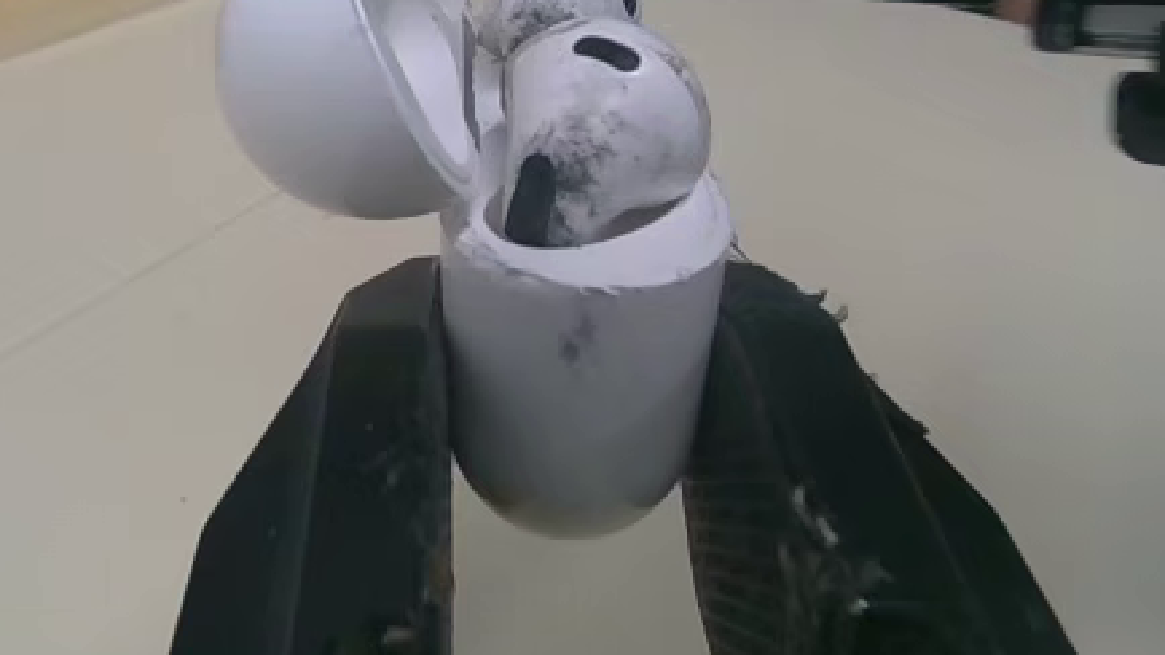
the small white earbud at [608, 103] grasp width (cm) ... 1.4
